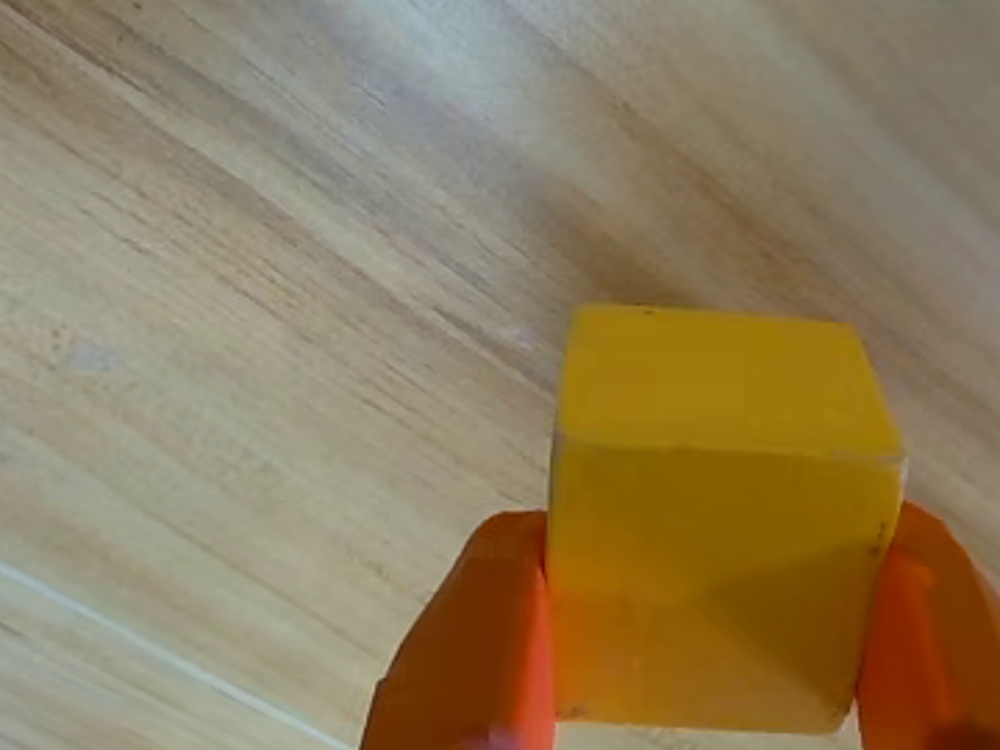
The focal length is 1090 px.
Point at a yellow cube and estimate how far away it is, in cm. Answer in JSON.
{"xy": [726, 462], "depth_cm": 11.9}
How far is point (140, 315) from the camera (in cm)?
17.2
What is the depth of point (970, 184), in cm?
16.0
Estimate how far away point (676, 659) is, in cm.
13.5
